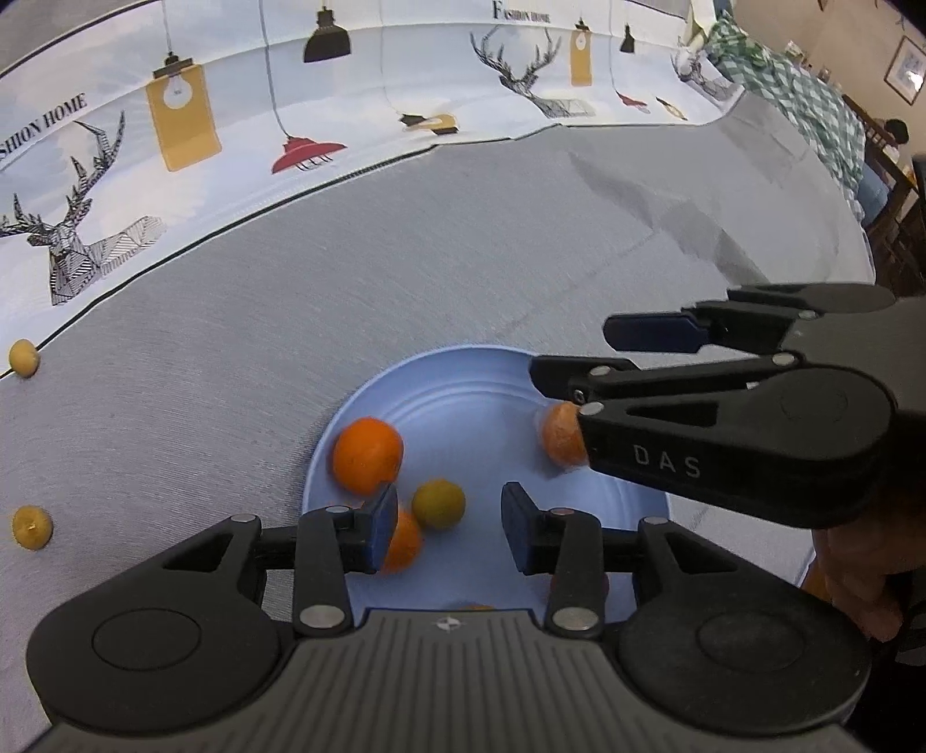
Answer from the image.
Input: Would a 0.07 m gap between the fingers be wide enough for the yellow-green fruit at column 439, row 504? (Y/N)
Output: Y
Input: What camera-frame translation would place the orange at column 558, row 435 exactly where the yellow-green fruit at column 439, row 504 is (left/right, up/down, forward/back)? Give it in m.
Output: Left 0.064 m, down 0.032 m, back 0.020 m
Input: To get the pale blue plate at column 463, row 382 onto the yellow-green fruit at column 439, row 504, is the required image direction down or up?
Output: Down
